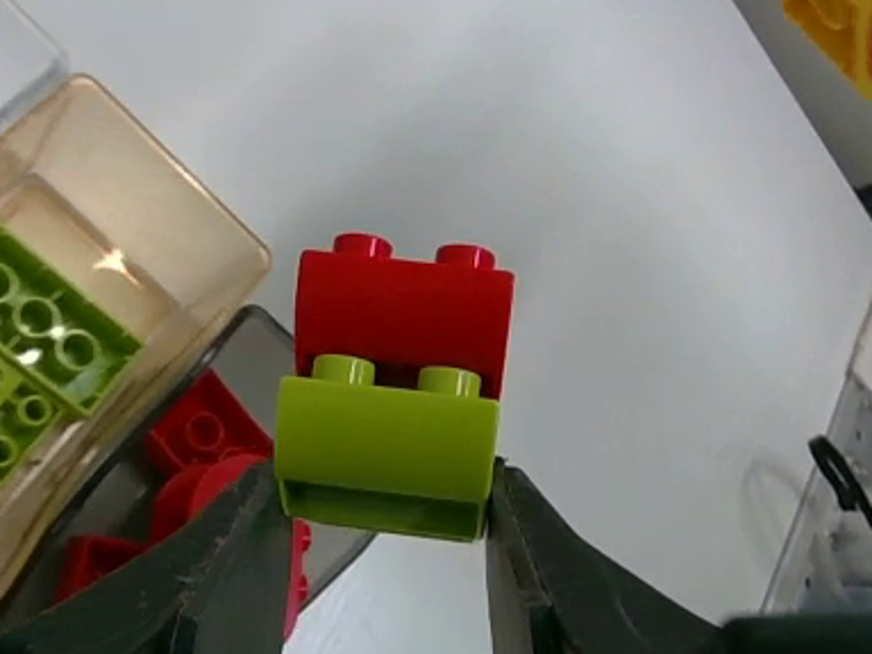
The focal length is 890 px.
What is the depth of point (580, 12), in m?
0.51
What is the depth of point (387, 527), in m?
0.14
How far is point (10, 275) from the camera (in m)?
0.28
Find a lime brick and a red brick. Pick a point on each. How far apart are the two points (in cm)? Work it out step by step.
Lime brick: at (384, 446), depth ≈ 12.7 cm
Red brick: at (403, 312), depth ≈ 13.2 cm
Difference across the image ≈ 2.0 cm
Depth difference = 13.2 − 12.7 = 0.5 cm
Total distance = √(difference across the image² + depth difference²) = √(2.0² + 0.5²) = 2.1 cm
